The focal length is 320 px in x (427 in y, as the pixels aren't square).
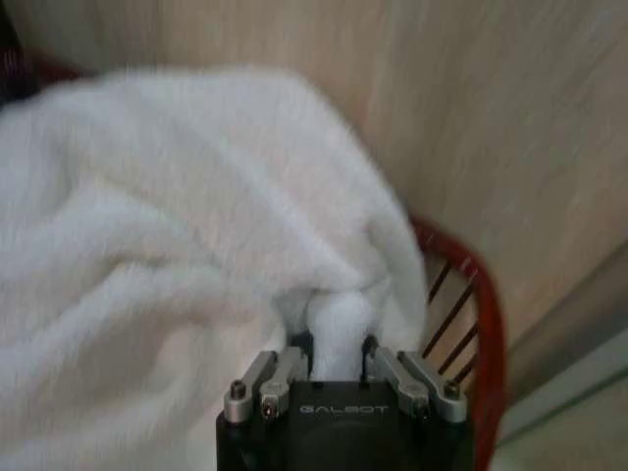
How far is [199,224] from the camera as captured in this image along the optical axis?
17.5 cm

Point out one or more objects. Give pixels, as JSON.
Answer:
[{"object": "towel", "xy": [177, 246]}]
